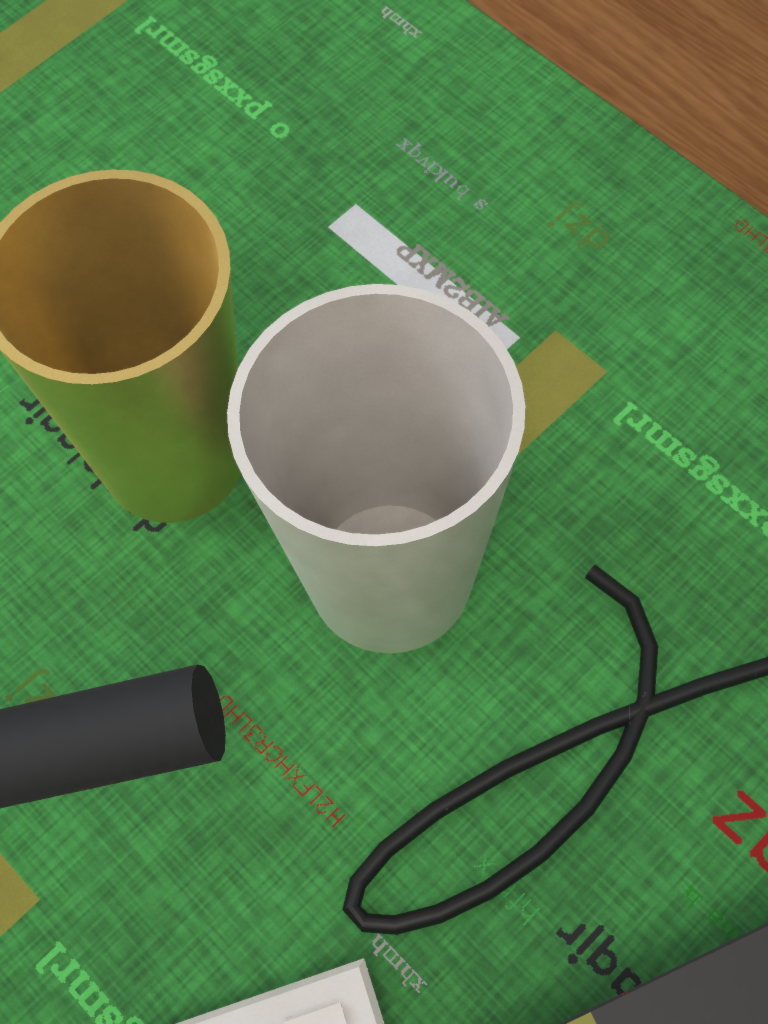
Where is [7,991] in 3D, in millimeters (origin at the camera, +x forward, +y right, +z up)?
(400, -107, -136)

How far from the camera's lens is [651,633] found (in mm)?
433

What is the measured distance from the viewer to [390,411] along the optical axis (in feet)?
1.342

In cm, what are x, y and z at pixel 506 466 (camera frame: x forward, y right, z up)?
(34.2, 3.0, 1.1)

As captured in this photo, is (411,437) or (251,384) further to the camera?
(411,437)

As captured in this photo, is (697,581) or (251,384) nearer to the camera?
(251,384)

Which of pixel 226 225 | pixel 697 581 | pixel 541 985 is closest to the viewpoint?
pixel 541 985

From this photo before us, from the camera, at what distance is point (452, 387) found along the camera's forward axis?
0.387 m

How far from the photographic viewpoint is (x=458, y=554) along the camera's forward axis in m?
0.363

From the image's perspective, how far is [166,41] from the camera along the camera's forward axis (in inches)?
21.49

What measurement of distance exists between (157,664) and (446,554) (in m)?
0.126

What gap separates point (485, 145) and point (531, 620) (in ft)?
0.610

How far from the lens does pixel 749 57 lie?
5.395 feet

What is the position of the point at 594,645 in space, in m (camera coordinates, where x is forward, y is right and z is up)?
(0.437, 0.065, -0.041)

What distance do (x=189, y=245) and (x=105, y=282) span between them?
3.6cm

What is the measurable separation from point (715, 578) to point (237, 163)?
230 millimetres

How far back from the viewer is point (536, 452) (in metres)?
0.465

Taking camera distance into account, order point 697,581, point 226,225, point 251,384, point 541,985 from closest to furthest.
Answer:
point 251,384 < point 541,985 < point 697,581 < point 226,225

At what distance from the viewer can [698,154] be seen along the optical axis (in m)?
1.589

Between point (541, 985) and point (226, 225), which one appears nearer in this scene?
point (541, 985)

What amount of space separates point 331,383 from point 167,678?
0.115 meters

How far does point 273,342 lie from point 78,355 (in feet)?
0.318

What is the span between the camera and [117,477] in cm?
42.4
